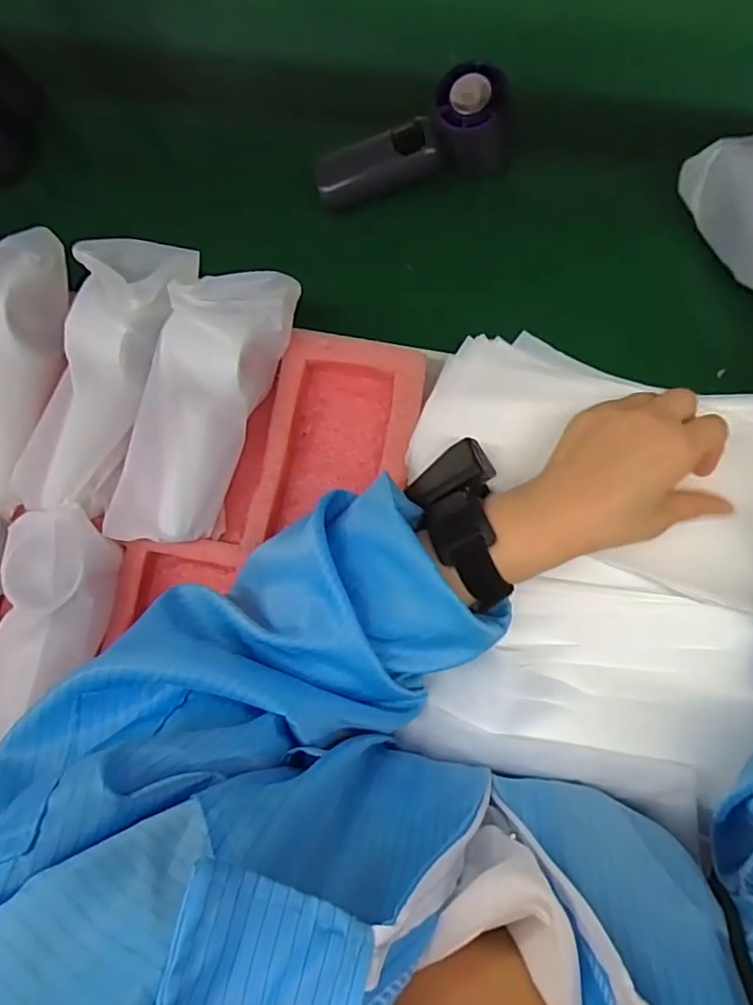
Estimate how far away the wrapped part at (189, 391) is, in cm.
40.5
